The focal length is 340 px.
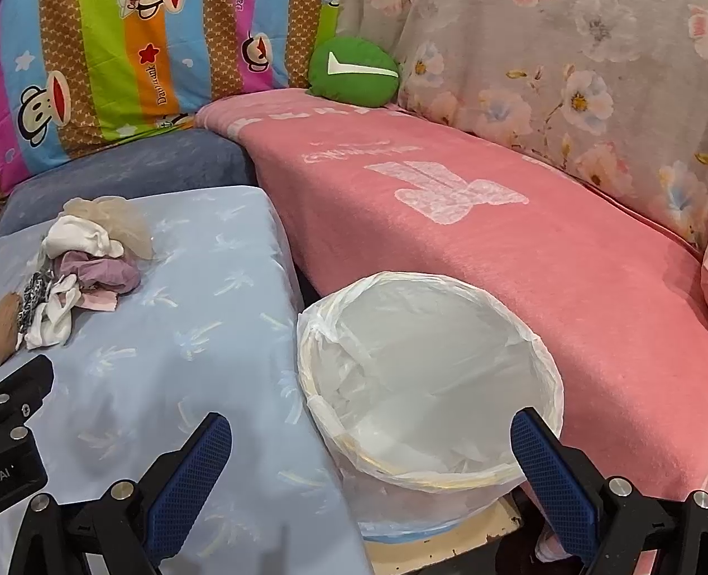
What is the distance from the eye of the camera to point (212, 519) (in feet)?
0.588

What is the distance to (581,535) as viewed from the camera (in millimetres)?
52

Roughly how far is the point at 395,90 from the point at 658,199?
995mm

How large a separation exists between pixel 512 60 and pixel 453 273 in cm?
83.1

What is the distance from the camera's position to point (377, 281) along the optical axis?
1.228 feet

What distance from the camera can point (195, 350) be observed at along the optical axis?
29.3 cm

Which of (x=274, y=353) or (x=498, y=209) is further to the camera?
(x=498, y=209)

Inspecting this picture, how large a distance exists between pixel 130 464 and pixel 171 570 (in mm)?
88

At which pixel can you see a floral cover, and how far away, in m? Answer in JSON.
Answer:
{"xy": [594, 69], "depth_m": 0.597}

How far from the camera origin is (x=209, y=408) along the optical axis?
9.82 inches

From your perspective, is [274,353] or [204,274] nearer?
[274,353]

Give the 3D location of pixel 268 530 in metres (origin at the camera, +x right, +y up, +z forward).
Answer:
(-0.059, -0.156, 0.181)

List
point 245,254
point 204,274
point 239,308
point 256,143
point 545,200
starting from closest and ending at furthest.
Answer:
point 239,308 < point 204,274 < point 245,254 < point 545,200 < point 256,143

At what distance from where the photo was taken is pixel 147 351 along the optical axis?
0.284 m

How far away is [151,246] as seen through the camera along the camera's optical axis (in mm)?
373

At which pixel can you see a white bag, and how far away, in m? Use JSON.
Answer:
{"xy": [427, 376], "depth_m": 0.460}

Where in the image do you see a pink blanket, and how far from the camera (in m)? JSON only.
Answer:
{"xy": [511, 225], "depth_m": 0.485}

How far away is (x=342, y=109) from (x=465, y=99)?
0.406m

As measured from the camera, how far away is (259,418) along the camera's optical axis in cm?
24.9

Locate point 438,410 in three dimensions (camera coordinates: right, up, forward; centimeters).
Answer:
(12.1, -17.6, 46.6)
